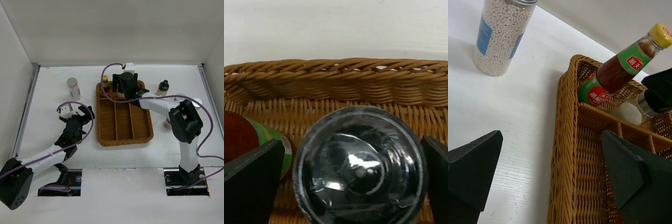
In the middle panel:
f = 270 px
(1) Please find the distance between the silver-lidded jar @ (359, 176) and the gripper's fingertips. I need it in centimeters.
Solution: Something like 3.1 centimeters.
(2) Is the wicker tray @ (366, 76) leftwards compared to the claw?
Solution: no
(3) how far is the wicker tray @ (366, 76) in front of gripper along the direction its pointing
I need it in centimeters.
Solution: Estimated 8.1 centimeters.
